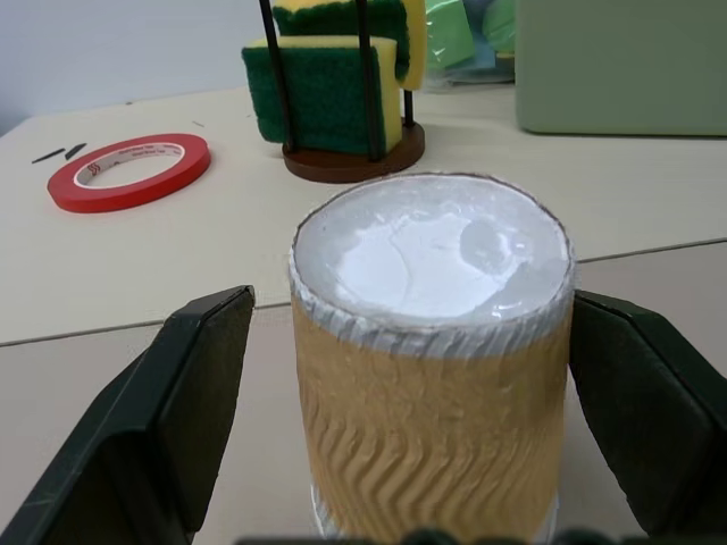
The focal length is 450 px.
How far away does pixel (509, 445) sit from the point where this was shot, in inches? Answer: approximately 3.0 in
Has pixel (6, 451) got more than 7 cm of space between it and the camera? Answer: yes
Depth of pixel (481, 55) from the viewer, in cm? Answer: approximately 40.3 cm
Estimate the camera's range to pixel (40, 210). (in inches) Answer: approximately 12.8 in
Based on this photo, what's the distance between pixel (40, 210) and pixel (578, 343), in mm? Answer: approximately 370 mm
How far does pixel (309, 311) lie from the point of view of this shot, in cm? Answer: approximately 7.8 cm
